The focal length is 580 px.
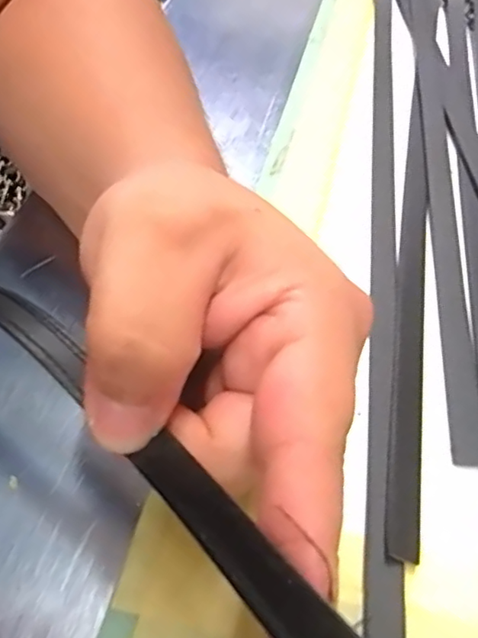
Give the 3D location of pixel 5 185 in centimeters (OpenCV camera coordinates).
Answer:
(-28.7, -16.3, 74.6)

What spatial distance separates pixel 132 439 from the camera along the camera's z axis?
14.3 centimetres

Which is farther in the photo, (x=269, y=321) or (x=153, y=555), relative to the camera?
(x=153, y=555)

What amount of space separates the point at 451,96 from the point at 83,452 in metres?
0.288

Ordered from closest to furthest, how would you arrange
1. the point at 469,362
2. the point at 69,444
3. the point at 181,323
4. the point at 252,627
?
the point at 181,323 → the point at 252,627 → the point at 469,362 → the point at 69,444

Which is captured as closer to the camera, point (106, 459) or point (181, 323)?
point (181, 323)

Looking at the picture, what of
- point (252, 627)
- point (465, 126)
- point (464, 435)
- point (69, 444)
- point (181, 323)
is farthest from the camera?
point (465, 126)

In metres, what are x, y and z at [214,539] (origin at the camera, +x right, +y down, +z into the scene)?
(-0.005, 0.048, 0.122)

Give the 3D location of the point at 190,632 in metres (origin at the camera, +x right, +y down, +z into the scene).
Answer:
(-0.014, 0.094, 0.168)

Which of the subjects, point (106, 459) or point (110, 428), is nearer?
point (110, 428)

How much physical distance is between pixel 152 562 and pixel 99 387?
7.6 centimetres

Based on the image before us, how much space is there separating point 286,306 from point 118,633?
0.111m

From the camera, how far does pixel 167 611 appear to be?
0.172m

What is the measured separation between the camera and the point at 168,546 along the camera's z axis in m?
0.184

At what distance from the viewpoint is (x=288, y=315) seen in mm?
143

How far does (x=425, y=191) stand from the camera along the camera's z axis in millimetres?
299

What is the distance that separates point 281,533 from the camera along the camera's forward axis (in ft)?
0.374

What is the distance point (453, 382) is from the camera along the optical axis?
222mm

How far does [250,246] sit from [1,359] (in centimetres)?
16.8

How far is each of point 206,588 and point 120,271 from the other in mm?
103

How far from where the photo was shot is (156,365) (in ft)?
0.428

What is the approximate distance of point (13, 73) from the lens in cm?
27.6
